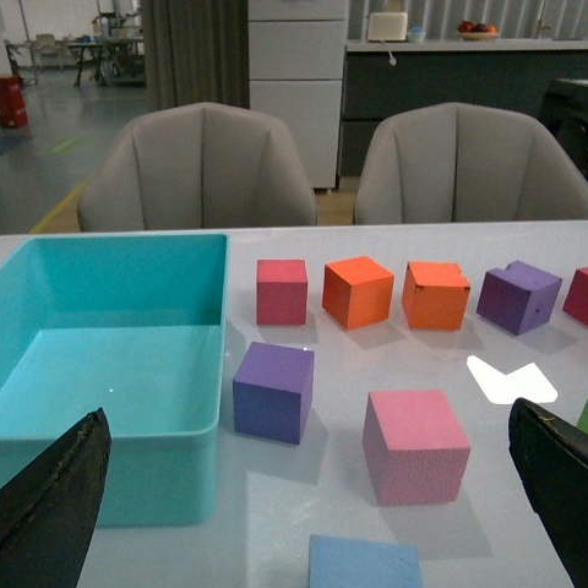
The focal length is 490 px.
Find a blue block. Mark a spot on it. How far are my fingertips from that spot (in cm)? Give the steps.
Where the fingertips would meet: at (293, 404), depth: about 10.2 cm
Blue block: at (339, 562), depth: about 26.6 cm
Ahead = object depth - fingertip depth = 26.6 - 10.2 = 16.4 cm
Right of the fingertips: about 4.0 cm
Down from the fingertips: about 12.2 cm
Total distance = sqrt(ahead^2 + right^2 + down^2) = sqrt(16.4^2 + 4.0^2 + 12.2^2) = 20.8 cm
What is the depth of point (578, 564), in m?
0.082
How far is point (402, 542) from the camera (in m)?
0.344
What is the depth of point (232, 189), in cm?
103.8
